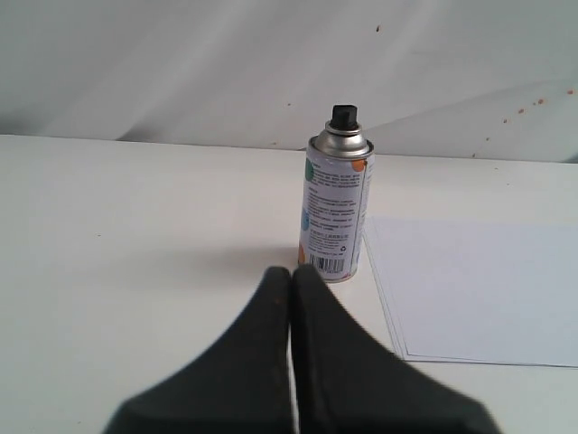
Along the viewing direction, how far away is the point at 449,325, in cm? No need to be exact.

39

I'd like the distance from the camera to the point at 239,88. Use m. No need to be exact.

0.65

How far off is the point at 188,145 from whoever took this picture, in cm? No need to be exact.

70

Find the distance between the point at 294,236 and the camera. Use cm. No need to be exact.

50

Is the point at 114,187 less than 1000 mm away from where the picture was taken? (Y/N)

Y

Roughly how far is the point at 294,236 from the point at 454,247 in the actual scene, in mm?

177

